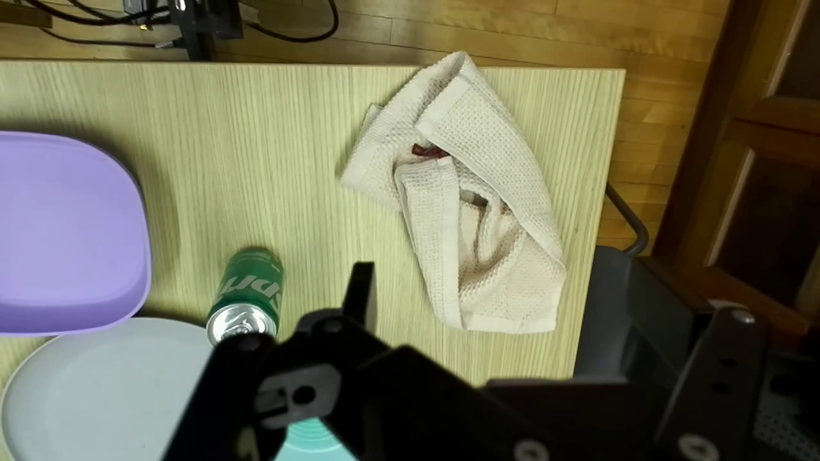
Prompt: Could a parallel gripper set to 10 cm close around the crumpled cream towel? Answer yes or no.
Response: no

